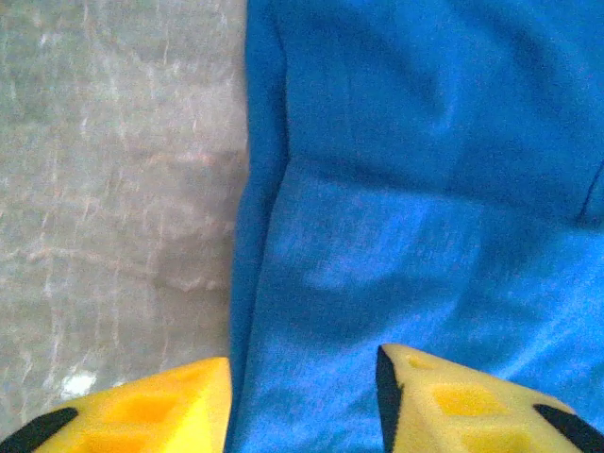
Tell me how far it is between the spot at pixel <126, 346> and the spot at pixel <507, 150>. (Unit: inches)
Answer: 6.0in.
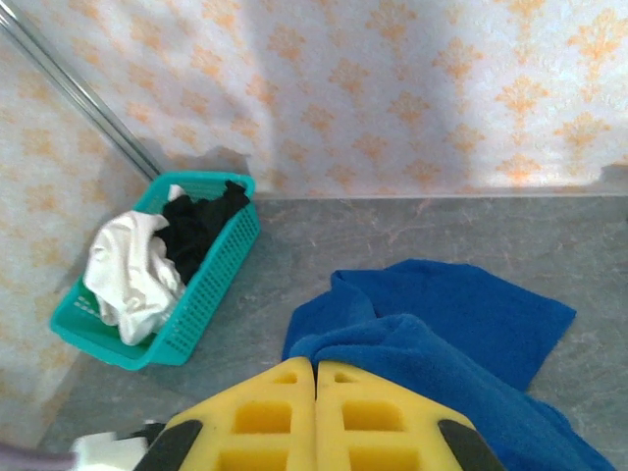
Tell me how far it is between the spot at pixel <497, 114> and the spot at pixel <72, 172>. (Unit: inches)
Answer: 28.6in.
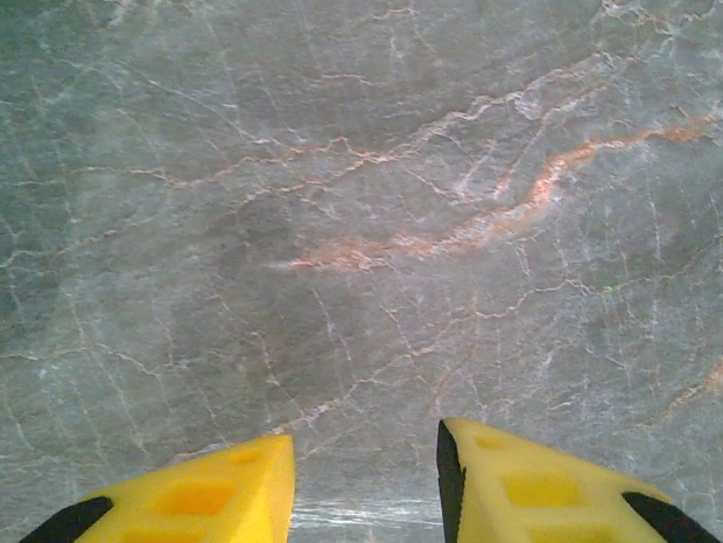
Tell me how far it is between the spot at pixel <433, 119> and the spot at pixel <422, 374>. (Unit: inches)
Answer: 3.3in.
